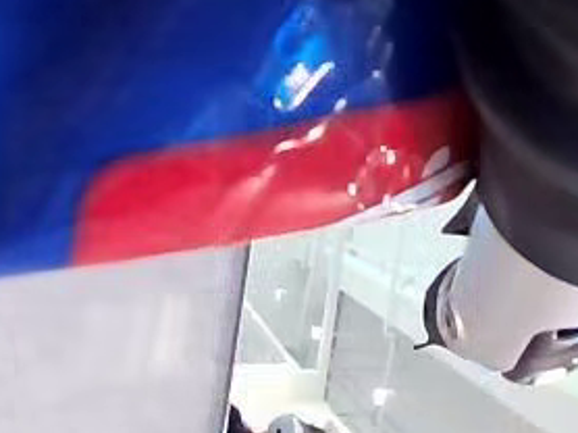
Input: Please estimate how far the surface at (x=192, y=169) lies from the surface at (x=175, y=177). Measure in cm.
Output: 0.3
Input: Compute the norm of the vector from the surface at (x=156, y=113) to the surface at (x=13, y=136). Measure in cm.
Output: 2.2
Input: The surface at (x=192, y=169) — depth in cm?
Output: 9.0
Input: how far away is the surface at (x=554, y=107) from the surface at (x=418, y=44)
Measure in cm.
Output: 2.1
Input: Would you say the surface at (x=418, y=44) or the surface at (x=304, y=217) is farther from the camera?
Output: surface at (x=304, y=217)
Input: please estimate depth for the surface at (x=554, y=107)
Measure in cm.
Output: 7.8
